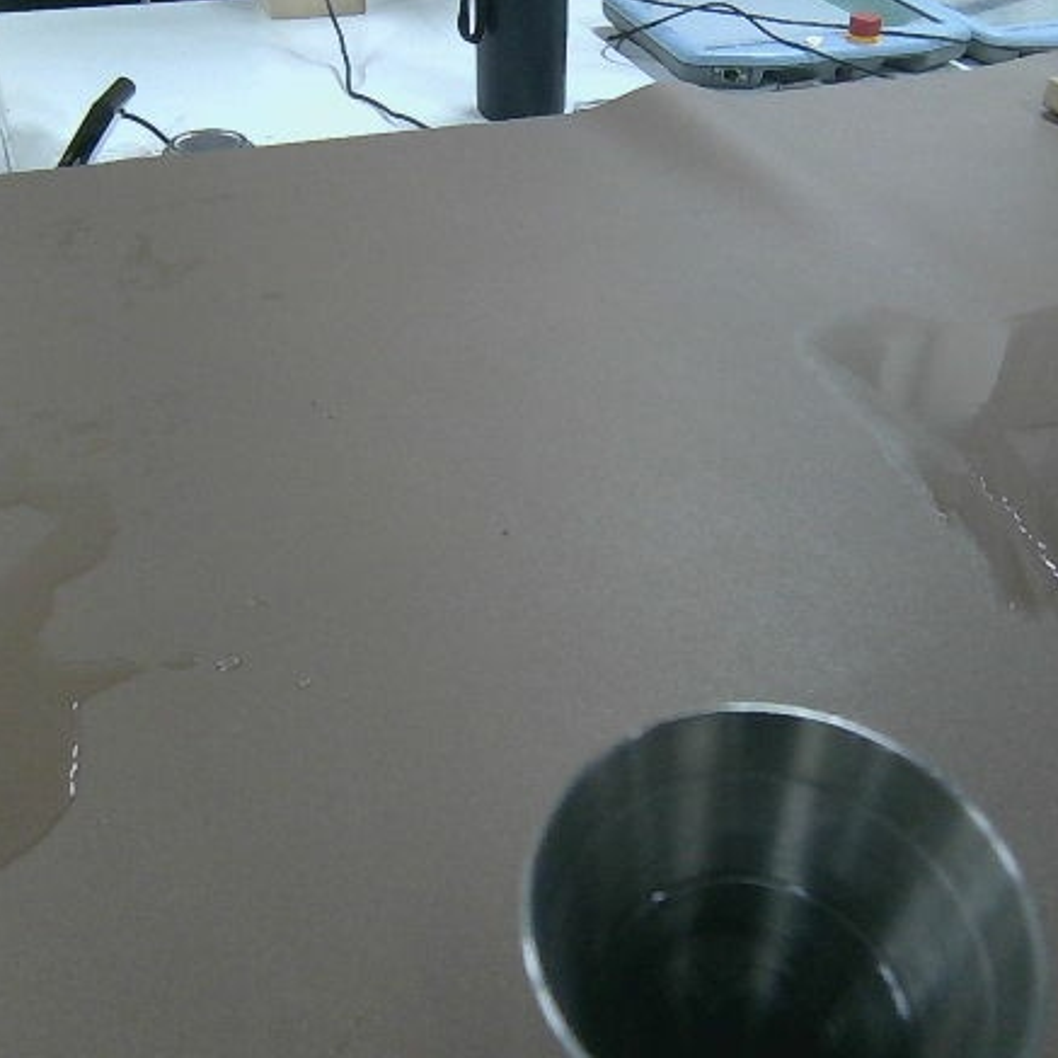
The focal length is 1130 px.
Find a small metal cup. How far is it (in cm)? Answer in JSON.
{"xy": [759, 882], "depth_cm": 12.9}
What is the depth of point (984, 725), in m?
0.277
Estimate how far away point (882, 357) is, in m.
0.417
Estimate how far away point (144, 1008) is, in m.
0.211
